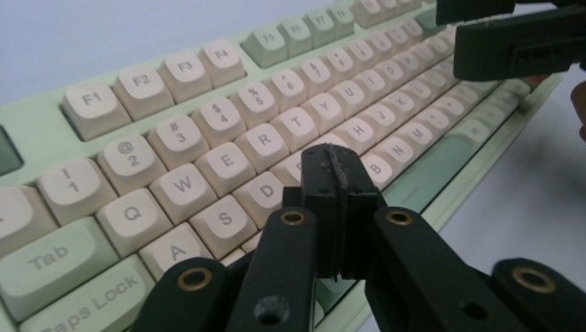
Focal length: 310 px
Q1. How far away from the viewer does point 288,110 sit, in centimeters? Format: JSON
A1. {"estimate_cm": 13.9}

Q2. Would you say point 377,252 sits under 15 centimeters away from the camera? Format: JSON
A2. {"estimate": true}

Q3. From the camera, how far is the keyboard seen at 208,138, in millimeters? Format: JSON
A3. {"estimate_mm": 123}

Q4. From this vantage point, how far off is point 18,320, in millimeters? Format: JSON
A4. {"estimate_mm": 83}

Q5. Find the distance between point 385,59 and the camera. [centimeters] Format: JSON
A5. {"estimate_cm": 18.5}

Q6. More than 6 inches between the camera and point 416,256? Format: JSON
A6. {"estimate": false}

